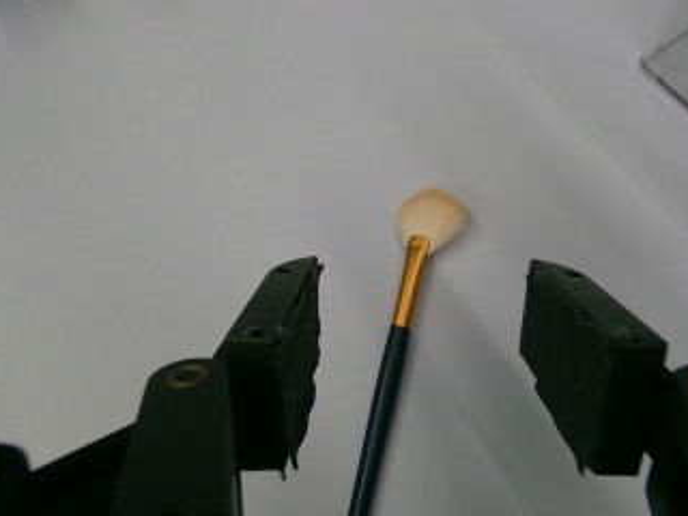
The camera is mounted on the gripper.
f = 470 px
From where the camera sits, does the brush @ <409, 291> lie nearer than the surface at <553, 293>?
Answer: No
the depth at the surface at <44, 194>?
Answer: Its depth is about 23.0 centimeters.
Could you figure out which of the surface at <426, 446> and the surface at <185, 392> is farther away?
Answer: Looks like the surface at <426, 446>.
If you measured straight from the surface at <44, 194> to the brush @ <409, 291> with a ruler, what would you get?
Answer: Around 18.2 centimeters, point to point.
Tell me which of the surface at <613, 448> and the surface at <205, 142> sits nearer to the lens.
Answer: It's the surface at <613, 448>.
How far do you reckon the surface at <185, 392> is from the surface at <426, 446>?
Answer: About 11.1 centimeters apart.
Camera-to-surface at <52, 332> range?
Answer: Roughly 20.2 centimeters from the viewpoint.
